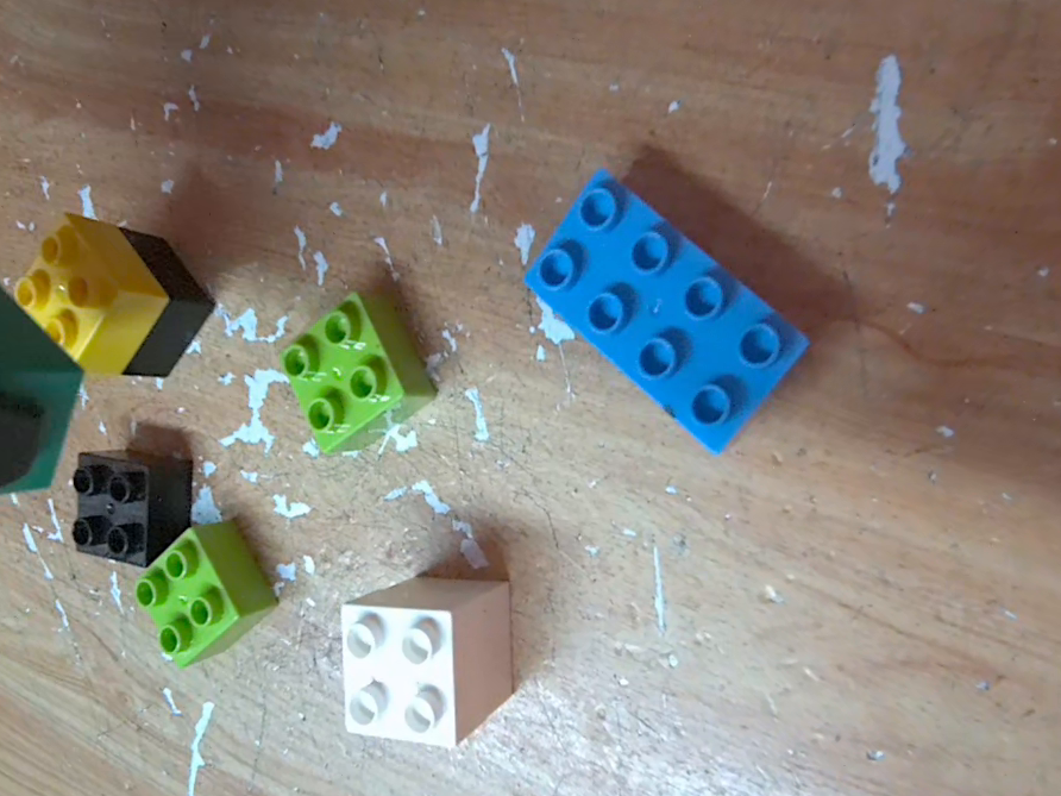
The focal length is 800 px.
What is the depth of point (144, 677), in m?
0.290
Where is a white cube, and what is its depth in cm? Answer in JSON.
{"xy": [427, 635], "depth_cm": 19.6}
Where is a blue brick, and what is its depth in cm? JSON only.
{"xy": [641, 293], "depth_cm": 18.9}
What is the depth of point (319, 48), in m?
0.241
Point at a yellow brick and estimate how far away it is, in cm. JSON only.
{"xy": [94, 298], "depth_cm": 23.4}
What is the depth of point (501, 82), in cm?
22.0
